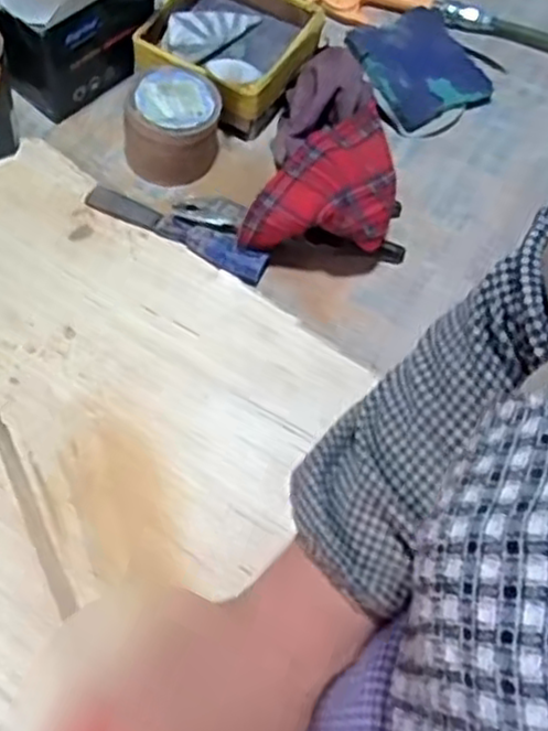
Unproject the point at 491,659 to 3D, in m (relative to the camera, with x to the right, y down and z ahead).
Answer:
(0.057, 0.077, 0.238)

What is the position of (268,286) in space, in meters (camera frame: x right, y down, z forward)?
(-0.005, -0.066, 0.629)

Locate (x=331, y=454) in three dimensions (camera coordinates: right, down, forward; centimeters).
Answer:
(2.7, 4.2, 40.8)

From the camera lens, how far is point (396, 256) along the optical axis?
64.7 cm

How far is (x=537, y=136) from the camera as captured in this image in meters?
0.724

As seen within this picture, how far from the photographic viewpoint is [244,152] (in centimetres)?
68.8

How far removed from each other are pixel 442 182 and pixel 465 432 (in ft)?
1.243

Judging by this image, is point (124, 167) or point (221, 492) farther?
point (124, 167)

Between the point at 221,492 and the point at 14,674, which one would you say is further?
the point at 221,492

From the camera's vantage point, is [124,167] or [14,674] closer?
[14,674]

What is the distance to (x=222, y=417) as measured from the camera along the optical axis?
58.5 centimetres

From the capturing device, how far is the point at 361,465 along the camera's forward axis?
1.295 ft

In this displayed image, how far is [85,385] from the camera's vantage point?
1.906 ft

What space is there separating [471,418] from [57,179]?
43.5 centimetres

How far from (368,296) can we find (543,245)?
0.969 feet

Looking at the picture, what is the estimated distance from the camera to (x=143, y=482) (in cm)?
55.8

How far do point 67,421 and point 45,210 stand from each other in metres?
0.190

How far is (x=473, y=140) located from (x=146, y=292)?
0.338m

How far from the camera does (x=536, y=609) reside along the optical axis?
0.758 ft

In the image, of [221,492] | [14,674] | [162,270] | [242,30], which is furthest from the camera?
[242,30]

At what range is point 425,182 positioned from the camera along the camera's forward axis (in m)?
0.681

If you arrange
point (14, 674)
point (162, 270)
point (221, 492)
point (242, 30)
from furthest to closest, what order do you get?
point (242, 30) → point (162, 270) → point (221, 492) → point (14, 674)
